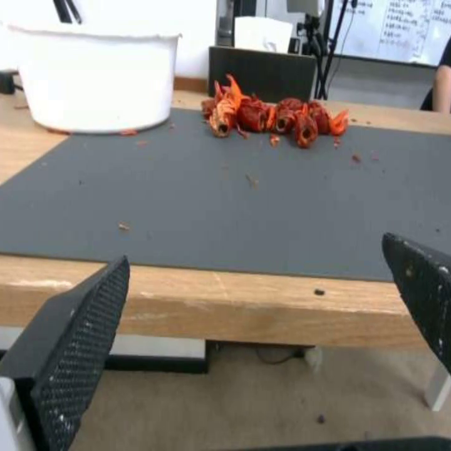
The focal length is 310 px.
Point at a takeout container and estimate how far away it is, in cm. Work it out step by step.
Location: (91, 79)
Edges: (21, 79), (173, 76)
Span in the image = √((173 − 21)² + (79 − 76)²) = 152 px
Real span ≈ 18.2 cm
Depth = focal length × real span / span in the image = 310 × 18.2 / 152 = 37.1 cm
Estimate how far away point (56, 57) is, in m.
0.33
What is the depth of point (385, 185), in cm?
32.2
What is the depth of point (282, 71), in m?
0.65
